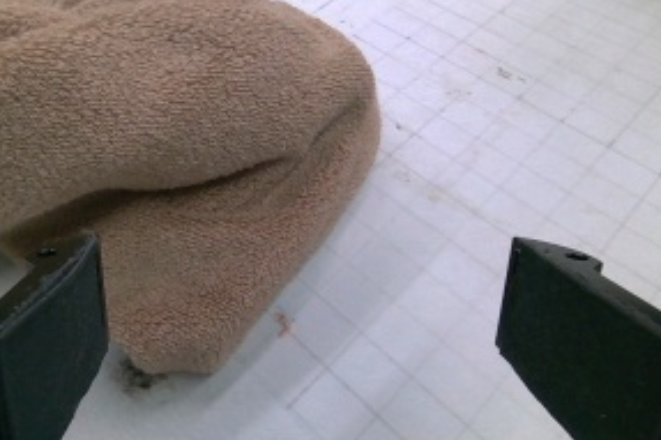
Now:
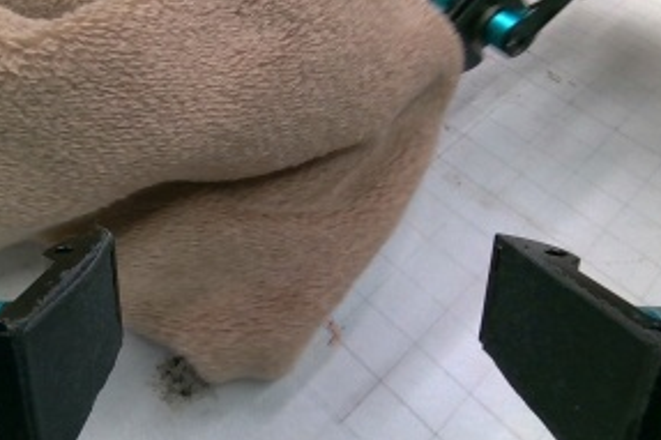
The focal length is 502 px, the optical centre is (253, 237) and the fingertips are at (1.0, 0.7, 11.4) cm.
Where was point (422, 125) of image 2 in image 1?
[344, 142]
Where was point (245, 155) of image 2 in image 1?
[176, 163]
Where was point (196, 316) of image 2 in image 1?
[133, 311]
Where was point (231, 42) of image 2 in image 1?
[162, 64]
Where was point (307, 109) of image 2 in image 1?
[232, 123]
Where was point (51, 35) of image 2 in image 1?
out of view
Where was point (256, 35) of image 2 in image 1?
[186, 58]
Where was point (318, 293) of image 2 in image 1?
[244, 290]
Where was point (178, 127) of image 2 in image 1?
[112, 137]
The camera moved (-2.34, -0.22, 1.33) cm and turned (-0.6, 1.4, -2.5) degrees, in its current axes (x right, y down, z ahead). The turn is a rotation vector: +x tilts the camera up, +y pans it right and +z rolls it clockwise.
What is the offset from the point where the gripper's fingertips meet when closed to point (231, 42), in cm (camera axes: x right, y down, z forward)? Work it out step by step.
In image 1: (162, 64)
Lens distortion: small
Without the rotation = (162, 64) rotated by (0.6, -1.4, 2.5) degrees = (157, 53)
Disparity in x = 157 - 231 = -74 px
Pixels from centre = 157 - 253 = -96 px
Depth = (focal length * move right - pixels from centre * move ahead) / disparity = (502 * (-2.34) - (-96) * 1.33) / (-74) = (-1174.68 - (-127.68)) / (-74) = -1047 / (-74) = 14.1 cm
Right of the camera = (x - centre x) * depth / focal length = (231 - 253) * 14.1 / 502 = -0.6 cm
Down from the camera = (y - centre y) * depth / focal length = (42 - 237) * 14.1 / 502 = -5.5 cm
Offset = (right, down, depth) - fingertips = (-0.6, -5.5, 14.1) - (1.0, 0.7, 11.4) = (-1.6, -6.2, 2.7) cm
Between the fingers? no
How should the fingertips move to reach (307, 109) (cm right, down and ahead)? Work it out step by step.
In image 1: (232, 123)
Lens distortion: small
Without the rotation = (232, 123) rotated by (0.6, -1.4, 2.5) degrees = (225, 116)
Disparity in x = 225 - 307 = -82 px
Pixels from centre = 225 - 253 = -28 px
Depth = (focal length * move right - pixels from centre * move ahead) / disparity = (502 * (-2.34) - (-28) * 1.33) / (-82) = (-1174.68 - (-37.24)) / (-82) = -1137.44 / (-82) = 13.9 cm
Right of the camera = (x - centre x) * depth / focal length = (307 - 253) * 13.9 / 502 = 1.5 cm
Down from the camera = (y - centre y) * depth / focal length = (109 - 237) * 13.9 / 502 = -3.5 cm
Offset = (right, down, depth) - fingertips = (1.5, -3.5, 13.9) - (1.0, 0.7, 11.4) = (0.5, -4.2, 2.5) cm
Between the fingers? no
